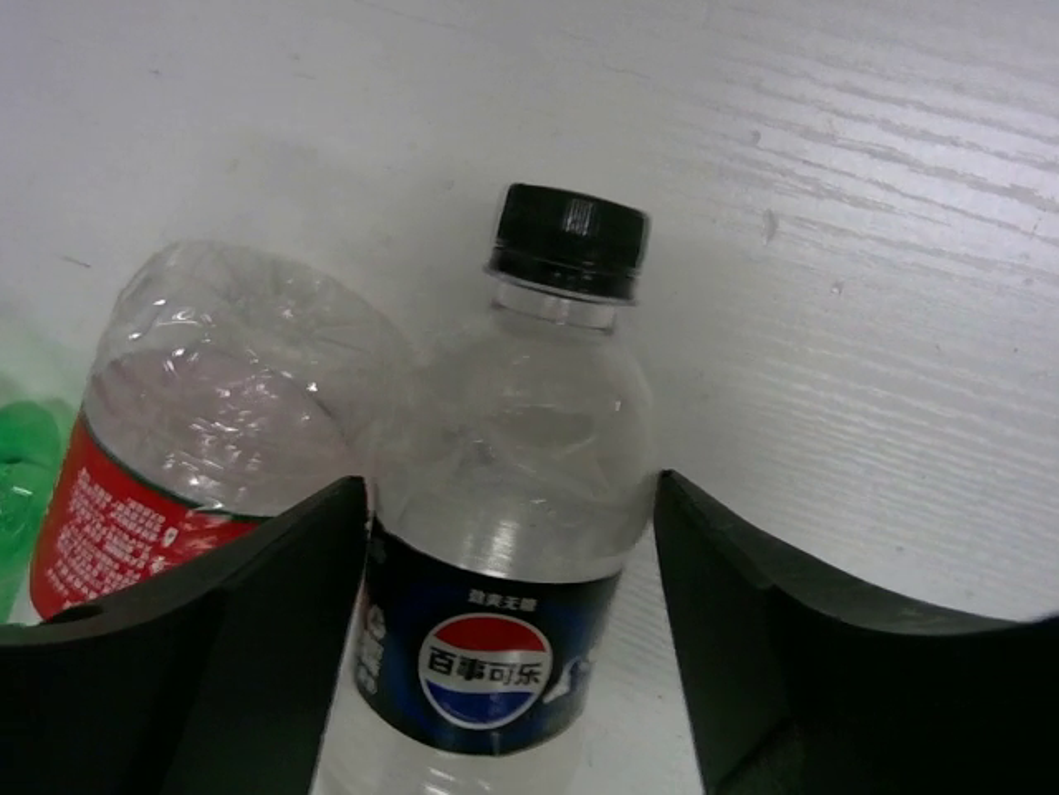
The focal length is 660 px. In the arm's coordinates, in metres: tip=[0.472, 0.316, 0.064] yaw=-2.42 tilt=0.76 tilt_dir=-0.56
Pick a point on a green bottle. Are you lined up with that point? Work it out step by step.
Green bottle: pixel (20, 456)
Spot straight below the gripper: (509, 486)
Gap right in the image ≈ -0.154 m
Gap up in the image ≈ -0.001 m
Image right, in the arm's axes = (cos(yaw), sin(yaw)) = (cos(-2.42), sin(-2.42)) = (-0.751, -0.661)
Image up, in the arm's axes = (-sin(yaw), cos(yaw)) = (0.661, -0.751)
Move = gap right × image right + gap up × image up = -0.154 × (-0.751, -0.661) + (-0.001) × (0.661, -0.751) = (0.115, 0.103) m
Target = tip + move = (0.472, 0.316) + (0.115, 0.103) = (0.587, 0.419) m
Distance to move = √(0.115² + 0.103²) = 0.154 m
Lined up (within 0.02 m)? 0.154 ≥ 0.02, so no
